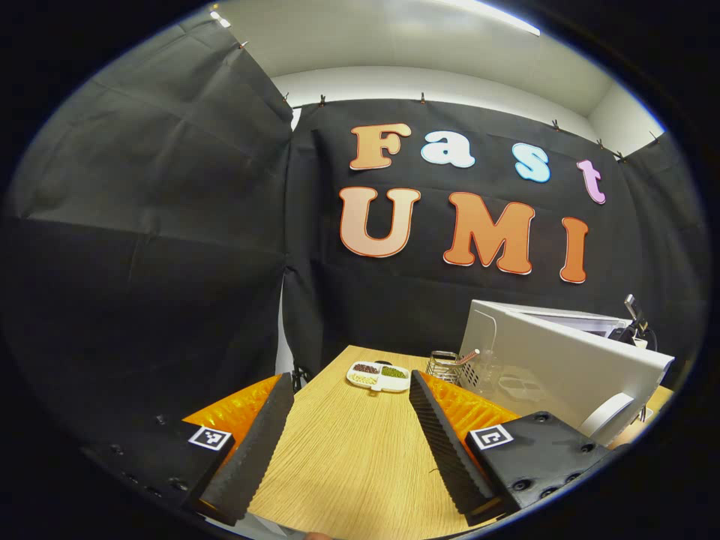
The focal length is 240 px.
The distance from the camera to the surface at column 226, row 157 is 61.3 centimetres.
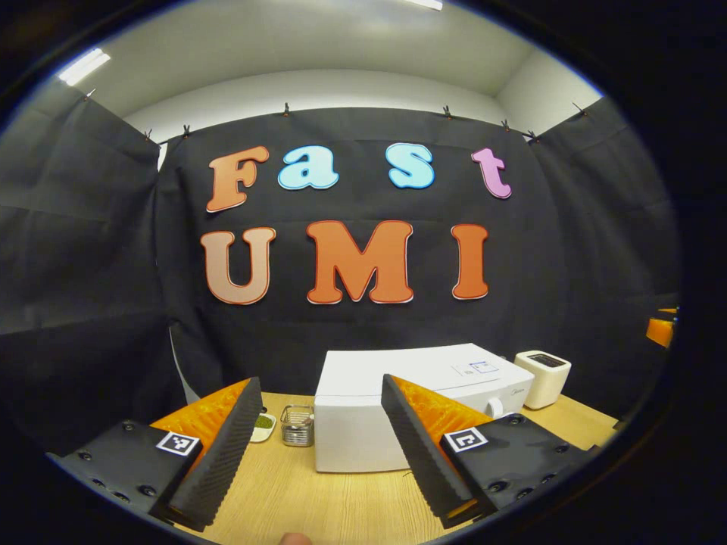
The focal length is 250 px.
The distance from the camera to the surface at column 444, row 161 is 86.0 centimetres.
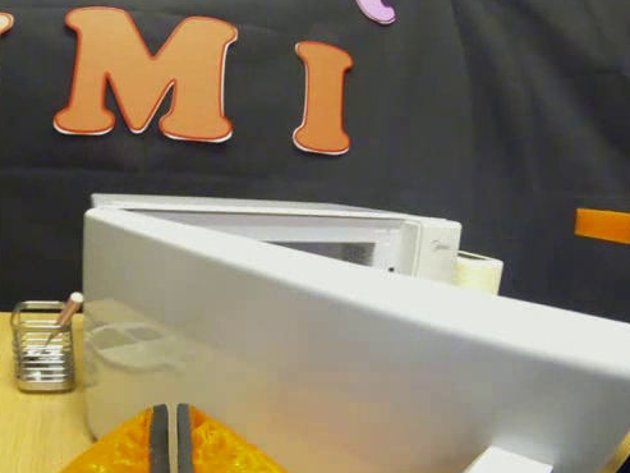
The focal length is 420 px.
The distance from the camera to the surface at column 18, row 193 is 62.9 centimetres.
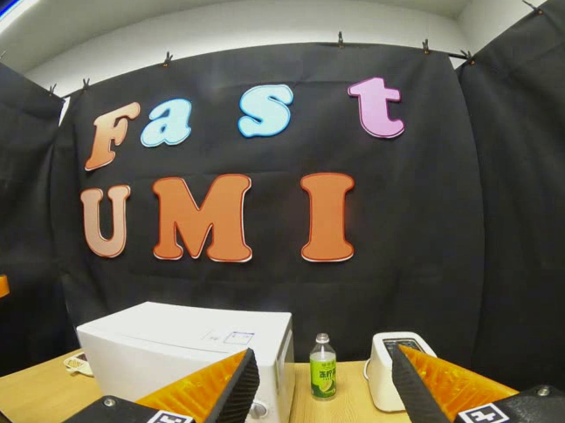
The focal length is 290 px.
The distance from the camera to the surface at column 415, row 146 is 84.5 centimetres.
